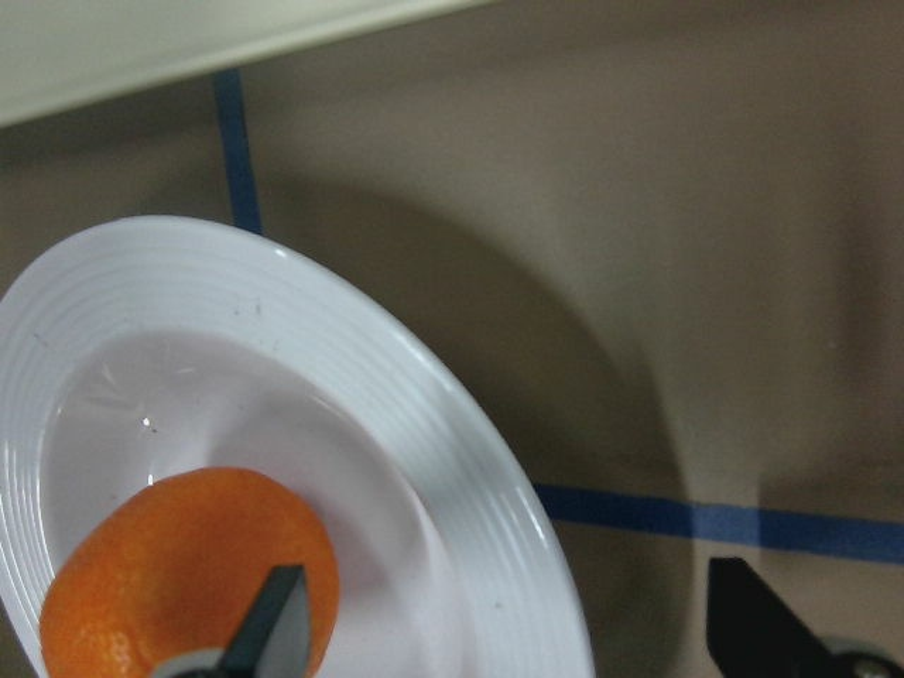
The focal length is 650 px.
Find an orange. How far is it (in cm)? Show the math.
Location: (161, 585)
Edges: (58, 573), (336, 571)
Size in pixels = √((336 − 58)² + (573 − 571)²) = 278 px
Physical size ≈ 6.9 cm
Depth = focal length × physical size / size in pixels = 650 × 6.9 / 278 = 16.1 cm
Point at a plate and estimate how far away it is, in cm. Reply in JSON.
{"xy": [174, 345], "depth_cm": 18.7}
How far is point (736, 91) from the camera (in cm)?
13.2
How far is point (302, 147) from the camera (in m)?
0.177
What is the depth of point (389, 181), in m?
0.169
